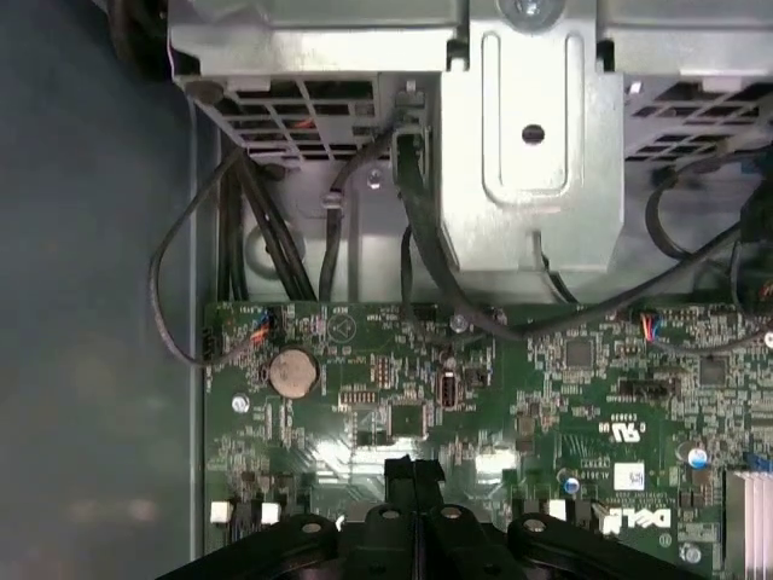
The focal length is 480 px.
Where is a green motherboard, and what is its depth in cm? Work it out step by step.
Pixel: (581, 413)
Edge pixels: (205, 384), (748, 457)
Apparent size = sqrt((748 - 205)^2 + (457 - 384)^2) = 548 px
True size: about 24.1 cm
Distance = focal length * true size / apparent size = 480 * 24.1 / 548 = 21.1 cm
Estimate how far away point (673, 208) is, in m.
0.224
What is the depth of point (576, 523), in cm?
19.2
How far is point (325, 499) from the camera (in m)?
0.210
